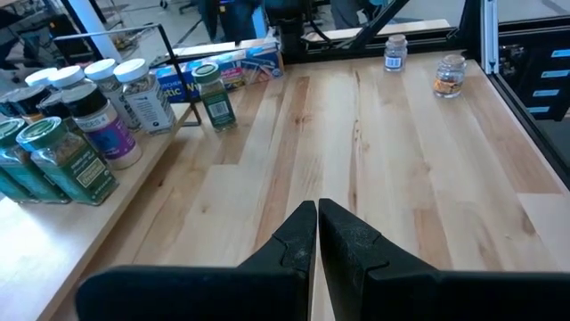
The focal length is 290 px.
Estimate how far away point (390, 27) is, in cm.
69.7
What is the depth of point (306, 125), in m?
0.486
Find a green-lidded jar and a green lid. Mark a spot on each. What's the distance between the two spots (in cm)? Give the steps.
Green-lidded jar: pixel (66, 157), depth ≈ 31.2 cm
Green lid: pixel (46, 130), depth ≈ 29.6 cm
Offset across the image ≈ 2.9 cm
Depth offset = 31.2 − 29.6 = 1.6 cm
Total distance = √(offset across the image² + depth offset²) = √(2.9² + 1.6²) = 3.3 cm
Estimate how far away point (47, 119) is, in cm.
31.0
